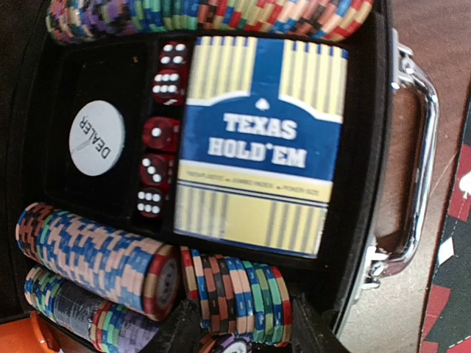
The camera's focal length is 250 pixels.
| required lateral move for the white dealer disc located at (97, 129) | left |
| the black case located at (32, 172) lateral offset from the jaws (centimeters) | 14 left |
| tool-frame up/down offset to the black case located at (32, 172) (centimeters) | 4 up |
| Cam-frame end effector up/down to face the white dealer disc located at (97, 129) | up |
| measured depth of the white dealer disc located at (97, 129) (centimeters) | 13 |
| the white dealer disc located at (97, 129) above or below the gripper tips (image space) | above |
